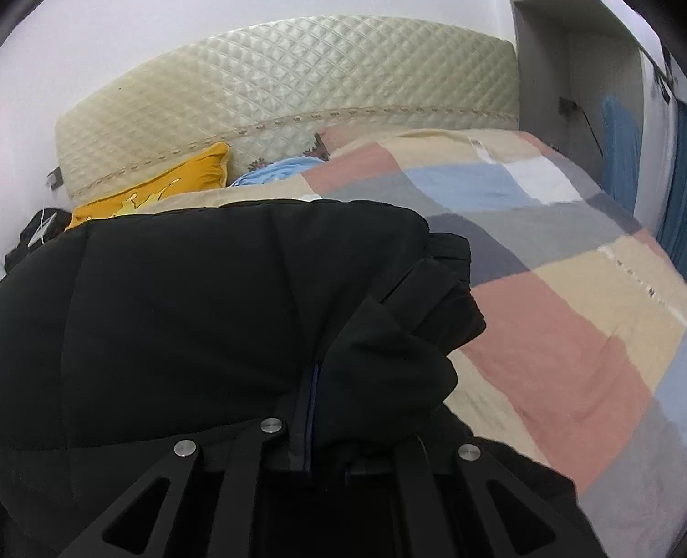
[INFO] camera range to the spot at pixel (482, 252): 331 millimeters.
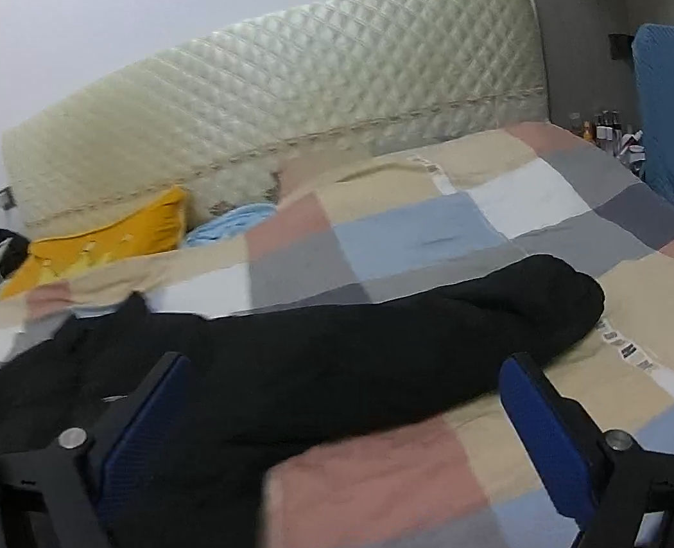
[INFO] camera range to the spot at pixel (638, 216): 529 millimeters.
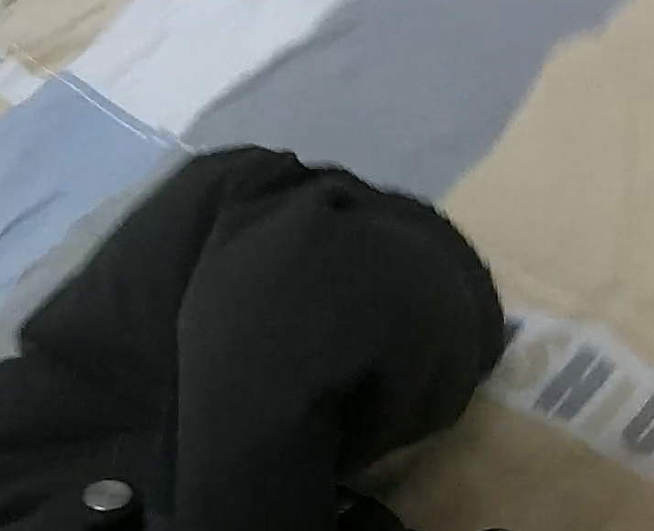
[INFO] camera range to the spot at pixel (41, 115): 344 millimeters.
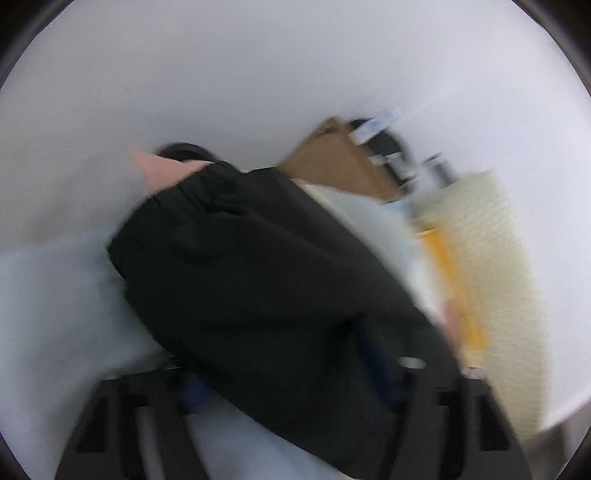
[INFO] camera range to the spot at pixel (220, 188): 112 millimeters.
